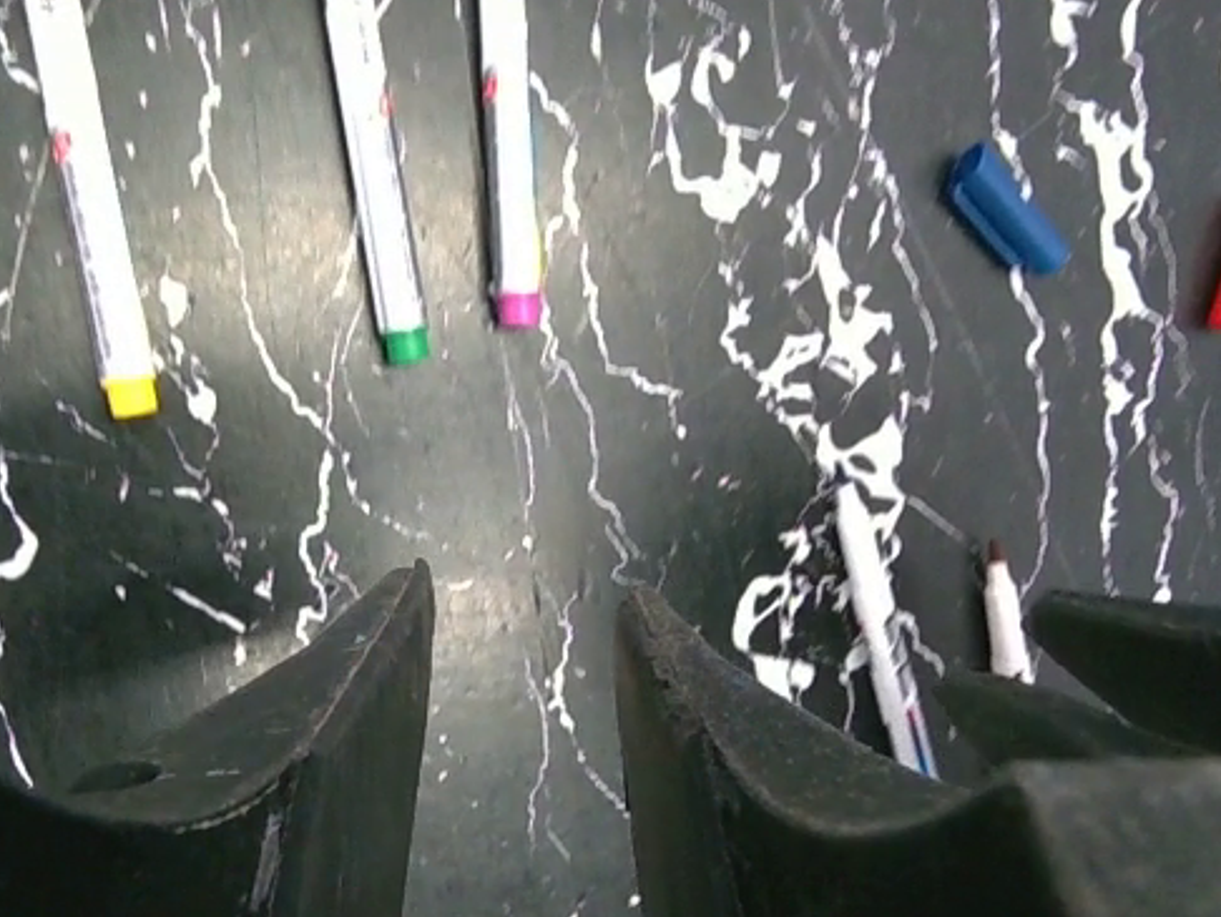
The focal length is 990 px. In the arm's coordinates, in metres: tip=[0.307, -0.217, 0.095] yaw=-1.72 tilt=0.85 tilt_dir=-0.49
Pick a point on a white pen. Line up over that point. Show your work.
White pen: pixel (114, 282)
Spot straight below the gripper: (399, 525)
Error right in the picture ~ -0.058 m
Error up in the picture ~ 0.051 m
Picture right, in the arm's axes = (cos(yaw), sin(yaw)) = (cos(-1.72), sin(-1.72)) = (-0.149, -0.989)
Picture up, in the arm's axes = (-sin(yaw), cos(yaw)) = (0.989, -0.149)
Move = error right * picture right + error up * picture up = -0.058 * (-0.149, -0.989) + 0.051 * (0.989, -0.149) = (0.059, 0.050) m
Goal = tip + move = (0.307, -0.217) + (0.059, 0.050) = (0.366, -0.167) m
Distance to move = sqrt(0.059**2 + 0.050**2) = 0.077 m
Lined up before the move (within 0.02 m)? 0.077 >= 0.02, so no
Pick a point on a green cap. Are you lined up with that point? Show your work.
Green cap: pixel (405, 345)
Spot straight below the gripper: (399, 525)
Error right in the picture ~ 0.000 m
Error up in the picture ~ 0.040 m
Picture right, in the arm's axes = (cos(yaw), sin(yaw)) = (cos(-1.72), sin(-1.72)) = (-0.149, -0.989)
Picture up, in the arm's axes = (-sin(yaw), cos(yaw)) = (0.989, -0.149)
Move = error right * picture right + error up * picture up = 0.000 * (-0.149, -0.989) + 0.040 * (0.989, -0.149) = (0.040, -0.006) m
Goal = tip + move = (0.307, -0.217) + (0.040, -0.006) = (0.347, -0.223) m
Distance to move = sqrt(0.040**2 + (-0.006)**2) = 0.040 m
Lined up (within 0.02 m)? 0.040 >= 0.02, so no
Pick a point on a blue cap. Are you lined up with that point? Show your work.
Blue cap: pixel (1013, 227)
Spot straight below the gripper: (399, 525)
Error right in the picture ~ 0.165 m
Error up in the picture ~ 0.075 m
Picture right, in the arm's axes = (cos(yaw), sin(yaw)) = (cos(-1.72), sin(-1.72)) = (-0.149, -0.989)
Picture up, in the arm's axes = (-sin(yaw), cos(yaw)) = (0.989, -0.149)
Move = error right * picture right + error up * picture up = 0.165 * (-0.149, -0.989) + 0.075 * (0.989, -0.149) = (0.050, -0.174) m
Goal = tip + move = (0.307, -0.217) + (0.050, -0.174) = (0.357, -0.391) m
Distance to move = sqrt(0.050**2 + (-0.174)**2) = 0.181 m
Lined up (within 0.02 m)? 0.181 >= 0.02, so no
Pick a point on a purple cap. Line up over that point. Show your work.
Purple cap: pixel (516, 307)
Spot straight below the gripper: (399, 525)
Error right in the picture ~ 0.025 m
Error up in the picture ~ 0.049 m
Picture right, in the arm's axes = (cos(yaw), sin(yaw)) = (cos(-1.72), sin(-1.72)) = (-0.149, -0.989)
Picture up, in the arm's axes = (-sin(yaw), cos(yaw)) = (0.989, -0.149)
Move = error right * picture right + error up * picture up = 0.025 * (-0.149, -0.989) + 0.049 * (0.989, -0.149) = (0.045, -0.032) m
Goal = tip + move = (0.307, -0.217) + (0.045, -0.032) = (0.352, -0.249) m
Distance to move = sqrt(0.045**2 + (-0.032)**2) = 0.055 m
Lined up before the move (within 0.02 m)? 0.055 >= 0.02, so no
